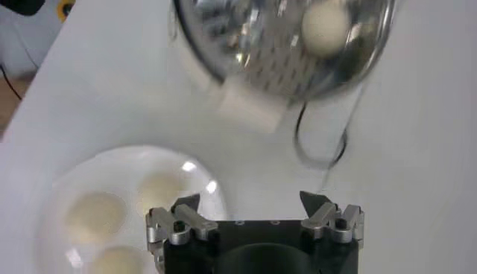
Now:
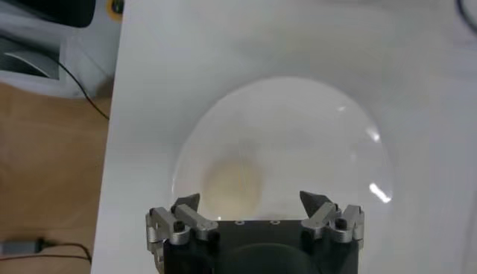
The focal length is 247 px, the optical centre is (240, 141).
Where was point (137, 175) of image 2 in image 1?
[10, 189]
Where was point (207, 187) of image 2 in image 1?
[73, 212]
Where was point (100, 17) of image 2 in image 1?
[47, 13]
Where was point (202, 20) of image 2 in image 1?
[111, 84]
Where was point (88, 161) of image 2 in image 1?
out of view
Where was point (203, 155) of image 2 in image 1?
[77, 186]
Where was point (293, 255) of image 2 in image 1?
on the gripper
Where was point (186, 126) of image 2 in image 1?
[71, 159]
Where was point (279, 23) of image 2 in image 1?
[173, 103]
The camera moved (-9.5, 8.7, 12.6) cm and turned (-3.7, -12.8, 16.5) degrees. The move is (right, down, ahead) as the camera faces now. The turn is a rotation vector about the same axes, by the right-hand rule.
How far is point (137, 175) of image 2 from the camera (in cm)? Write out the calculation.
Match in image 1: (10, 189)
Lens distortion: small
With the camera's turn undone = (10, 189) rotated by (3.7, 12.8, -16.5) degrees = (115, 213)
Parallax in y = 213 - 175 = 38 px
Pixels from centre = 213 - 141 = 72 px
Depth = (focal length * move down - pixels from centre * move ahead) / parallax = (247 * 8.7 - 72 * 12.6) / 38 = (2148.9 - 907.2) / 38 = 1241.7 / 38 = 32.7 cm
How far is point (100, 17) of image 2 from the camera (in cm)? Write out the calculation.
Match in image 1: (47, 13)
Lens distortion: small
With the camera's turn undone = (47, 13) rotated by (3.7, 12.8, -16.5) degrees = (94, 59)
Parallax in y = 59 - 17 = 42 px
Pixels from centre = 59 - 141 = -82 px
Depth = (focal length * move down - pixels from centre * move ahead) / parallax = (247 * 8.7 - (-82) * 12.6) / 42 = (2148.9 - (-1033.2)) / 42 = 3182.1 / 42 = 75.8 cm
